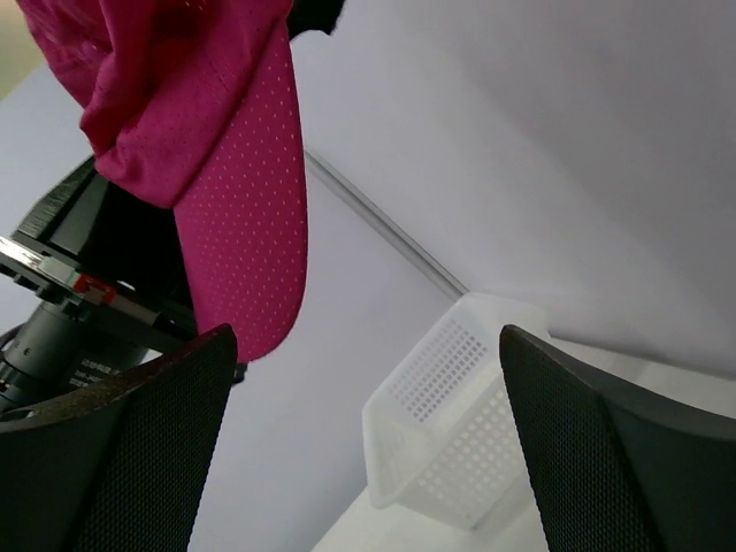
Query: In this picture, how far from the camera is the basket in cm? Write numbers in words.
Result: Forty-two centimetres
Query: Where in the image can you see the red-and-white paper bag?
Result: Not found
